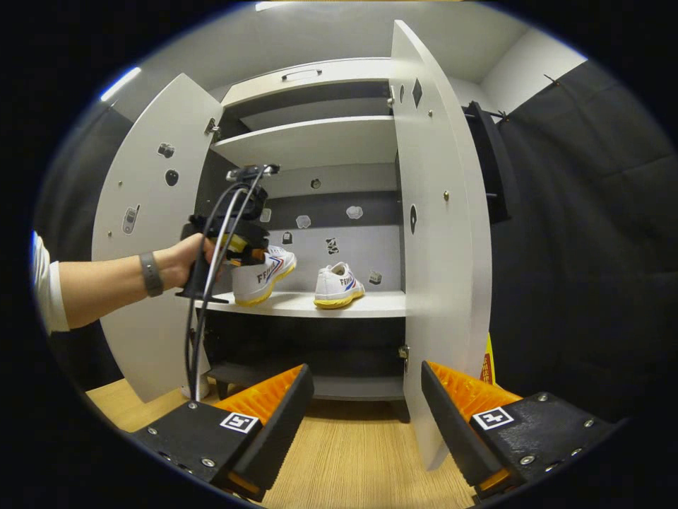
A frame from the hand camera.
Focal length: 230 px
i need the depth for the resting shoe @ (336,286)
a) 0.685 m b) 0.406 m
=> b)
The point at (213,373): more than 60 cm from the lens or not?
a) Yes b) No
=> b)
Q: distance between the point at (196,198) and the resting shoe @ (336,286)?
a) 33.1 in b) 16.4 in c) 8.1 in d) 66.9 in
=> b)
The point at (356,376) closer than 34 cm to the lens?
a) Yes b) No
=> b)
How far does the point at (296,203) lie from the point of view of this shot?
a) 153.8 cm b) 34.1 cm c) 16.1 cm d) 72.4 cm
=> d)
